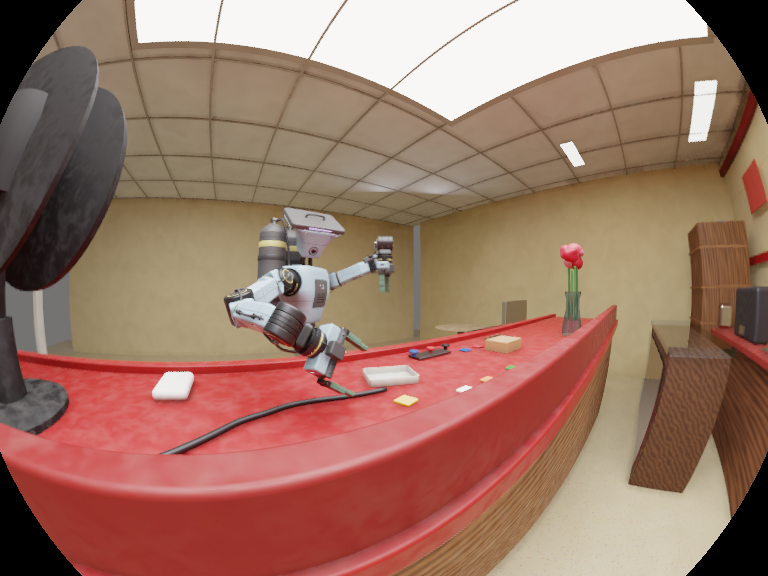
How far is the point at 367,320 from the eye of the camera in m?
6.207

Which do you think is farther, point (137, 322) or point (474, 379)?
point (137, 322)

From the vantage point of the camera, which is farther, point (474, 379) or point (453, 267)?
point (453, 267)

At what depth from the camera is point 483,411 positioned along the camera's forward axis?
0.876 ft

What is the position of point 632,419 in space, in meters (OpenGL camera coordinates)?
(2.553, -1.351, -1.407)

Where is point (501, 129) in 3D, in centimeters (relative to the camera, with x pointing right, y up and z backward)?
(135.2, 182.4, -227.5)

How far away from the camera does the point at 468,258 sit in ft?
17.364

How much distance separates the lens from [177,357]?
3.595 m

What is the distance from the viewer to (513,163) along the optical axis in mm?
3017

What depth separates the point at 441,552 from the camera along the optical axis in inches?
11.58

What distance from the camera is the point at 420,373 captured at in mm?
850

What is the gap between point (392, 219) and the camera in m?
6.364

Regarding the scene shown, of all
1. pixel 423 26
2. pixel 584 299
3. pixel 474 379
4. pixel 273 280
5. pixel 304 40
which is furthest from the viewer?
pixel 584 299

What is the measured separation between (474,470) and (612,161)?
4.243 m

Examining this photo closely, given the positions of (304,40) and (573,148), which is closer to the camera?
(304,40)

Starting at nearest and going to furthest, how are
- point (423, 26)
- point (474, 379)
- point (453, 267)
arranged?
point (474, 379)
point (423, 26)
point (453, 267)

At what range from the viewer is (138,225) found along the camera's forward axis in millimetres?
3200

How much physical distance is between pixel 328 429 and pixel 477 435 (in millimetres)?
327

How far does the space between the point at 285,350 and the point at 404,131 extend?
2.886 meters

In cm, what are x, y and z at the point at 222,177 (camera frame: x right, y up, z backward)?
(-267.4, 183.0, -328.9)

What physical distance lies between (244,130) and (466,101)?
2.451 metres

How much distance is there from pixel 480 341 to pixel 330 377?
1113 mm

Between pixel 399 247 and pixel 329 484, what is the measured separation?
6766mm
